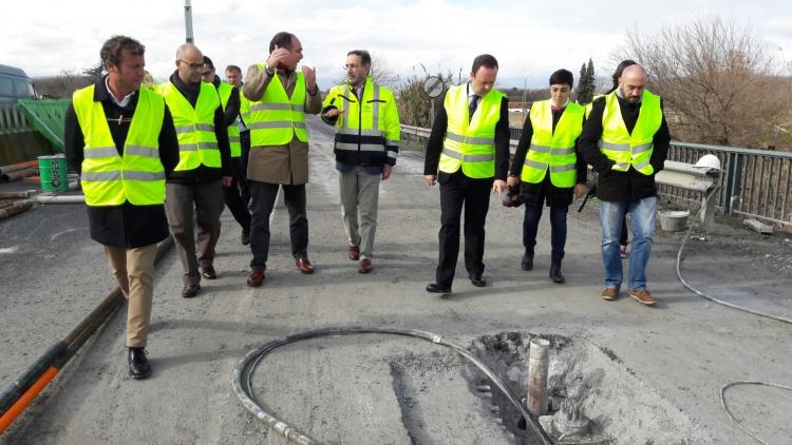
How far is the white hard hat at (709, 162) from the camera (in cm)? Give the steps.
Opposite edges: (694, 164), (721, 167)
Real size: about 35.7 cm
Size in pixels = sqrt((721 - 694)^2 + (167 - 164)^2) = 27 px
Focal length: about 590 px
Depth = focal length * real size / size in pixels = 590 * 35.7 / 27 = 780.1 cm
